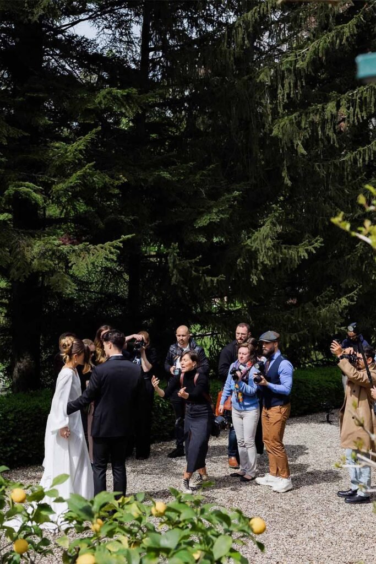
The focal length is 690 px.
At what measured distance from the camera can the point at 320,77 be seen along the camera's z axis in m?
15.2

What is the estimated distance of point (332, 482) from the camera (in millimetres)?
8656

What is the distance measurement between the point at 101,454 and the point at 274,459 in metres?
2.43

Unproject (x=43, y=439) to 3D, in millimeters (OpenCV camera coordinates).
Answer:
(-2070, 2255, 9859)

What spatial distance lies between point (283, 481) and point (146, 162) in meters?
5.94

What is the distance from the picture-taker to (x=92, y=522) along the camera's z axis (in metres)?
2.91

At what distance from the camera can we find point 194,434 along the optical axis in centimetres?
810

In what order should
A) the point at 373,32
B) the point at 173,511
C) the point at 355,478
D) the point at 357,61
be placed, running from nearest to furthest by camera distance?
the point at 357,61, the point at 173,511, the point at 355,478, the point at 373,32

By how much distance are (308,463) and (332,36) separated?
24.0 ft

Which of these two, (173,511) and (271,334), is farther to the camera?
(271,334)

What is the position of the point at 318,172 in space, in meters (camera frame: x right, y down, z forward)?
(2.55, -2.14, 13.50)

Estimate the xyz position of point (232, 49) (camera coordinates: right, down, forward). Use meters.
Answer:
(0.79, -4.16, 12.34)

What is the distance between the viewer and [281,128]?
12.3 m

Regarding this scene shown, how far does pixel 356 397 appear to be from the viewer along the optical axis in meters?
7.79

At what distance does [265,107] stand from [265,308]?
3691mm

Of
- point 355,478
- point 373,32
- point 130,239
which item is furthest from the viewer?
point 373,32

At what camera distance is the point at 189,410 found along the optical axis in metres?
8.26

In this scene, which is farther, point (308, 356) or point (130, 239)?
point (308, 356)

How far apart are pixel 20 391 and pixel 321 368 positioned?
698 cm

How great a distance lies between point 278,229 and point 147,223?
229 centimetres

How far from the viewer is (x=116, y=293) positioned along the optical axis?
13.8m

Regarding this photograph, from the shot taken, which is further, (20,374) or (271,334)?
(20,374)

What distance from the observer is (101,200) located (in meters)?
11.6
